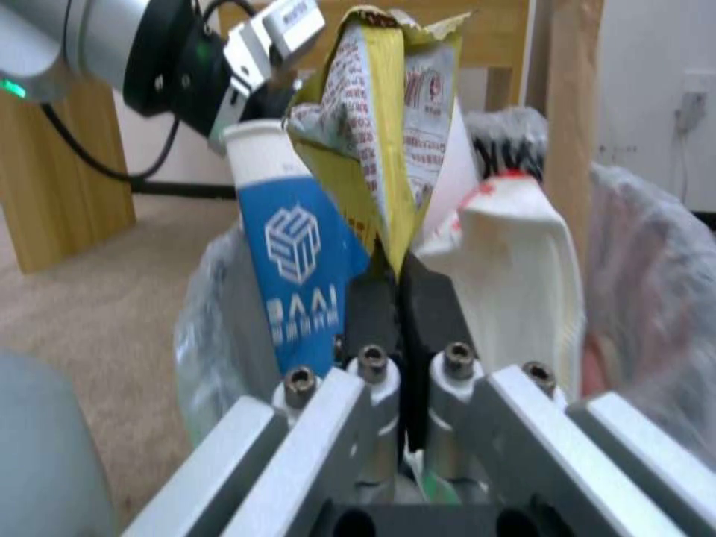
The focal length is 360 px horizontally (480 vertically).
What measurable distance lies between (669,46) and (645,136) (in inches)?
7.94

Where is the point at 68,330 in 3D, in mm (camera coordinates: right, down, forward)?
(-699, 114, 872)

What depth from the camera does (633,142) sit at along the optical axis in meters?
1.188

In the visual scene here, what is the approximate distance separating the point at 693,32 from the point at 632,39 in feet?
0.516

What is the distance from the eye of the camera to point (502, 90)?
0.691 meters

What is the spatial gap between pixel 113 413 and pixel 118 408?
0.012 meters

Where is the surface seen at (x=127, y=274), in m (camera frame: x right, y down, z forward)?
(-0.710, 0.014, 1.118)

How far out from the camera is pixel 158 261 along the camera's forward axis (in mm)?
1176

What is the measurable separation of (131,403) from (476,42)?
80.5cm

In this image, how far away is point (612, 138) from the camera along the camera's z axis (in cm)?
119.9

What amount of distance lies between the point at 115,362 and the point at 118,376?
47mm

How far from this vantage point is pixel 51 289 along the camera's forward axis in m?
1.035

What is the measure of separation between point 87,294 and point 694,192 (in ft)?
6.190

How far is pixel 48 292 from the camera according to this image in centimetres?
102.4

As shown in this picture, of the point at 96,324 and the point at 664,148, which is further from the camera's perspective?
the point at 664,148

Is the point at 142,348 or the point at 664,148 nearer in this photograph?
the point at 142,348

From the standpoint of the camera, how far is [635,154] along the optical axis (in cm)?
119.5

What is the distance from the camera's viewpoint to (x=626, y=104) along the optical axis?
116.7cm

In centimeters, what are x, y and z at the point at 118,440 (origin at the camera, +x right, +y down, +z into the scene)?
(-40.5, 21.9, 61.1)

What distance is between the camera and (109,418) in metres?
0.654
